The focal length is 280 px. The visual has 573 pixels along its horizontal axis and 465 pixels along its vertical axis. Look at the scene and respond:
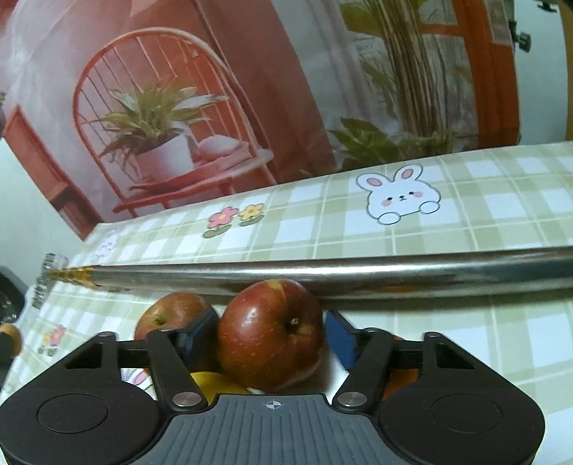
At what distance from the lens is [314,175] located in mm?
545

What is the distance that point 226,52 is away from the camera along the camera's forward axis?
0.388m

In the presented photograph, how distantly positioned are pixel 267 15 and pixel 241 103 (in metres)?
0.167

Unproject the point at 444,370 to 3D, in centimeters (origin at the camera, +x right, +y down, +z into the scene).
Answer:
(4.5, 3.8, 6.4)

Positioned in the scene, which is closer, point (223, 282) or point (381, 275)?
point (381, 275)

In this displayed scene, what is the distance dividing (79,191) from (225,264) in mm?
676

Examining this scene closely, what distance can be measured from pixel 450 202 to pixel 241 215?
221 mm

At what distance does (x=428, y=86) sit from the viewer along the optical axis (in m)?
0.376

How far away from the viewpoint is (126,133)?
1.656ft

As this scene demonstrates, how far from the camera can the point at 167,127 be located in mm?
494

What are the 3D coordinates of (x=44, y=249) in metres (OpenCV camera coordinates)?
(-1.201, 0.060, 1.020)

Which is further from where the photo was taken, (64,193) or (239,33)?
(64,193)

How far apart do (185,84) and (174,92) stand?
0.090 feet

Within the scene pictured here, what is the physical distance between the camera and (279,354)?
0.112 meters

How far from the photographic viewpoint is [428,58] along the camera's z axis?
13.43 inches

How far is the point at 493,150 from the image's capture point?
0.247 m

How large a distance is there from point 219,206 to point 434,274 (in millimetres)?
280

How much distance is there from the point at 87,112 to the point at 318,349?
649 mm

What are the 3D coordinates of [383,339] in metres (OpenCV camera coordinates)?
(0.034, 0.036, 0.088)

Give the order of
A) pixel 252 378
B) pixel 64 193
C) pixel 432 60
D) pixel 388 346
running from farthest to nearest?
pixel 64 193
pixel 432 60
pixel 252 378
pixel 388 346

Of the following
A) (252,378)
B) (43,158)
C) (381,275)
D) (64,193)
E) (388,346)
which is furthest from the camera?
(64,193)

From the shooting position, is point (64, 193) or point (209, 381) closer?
point (209, 381)

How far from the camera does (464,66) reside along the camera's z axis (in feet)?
1.080
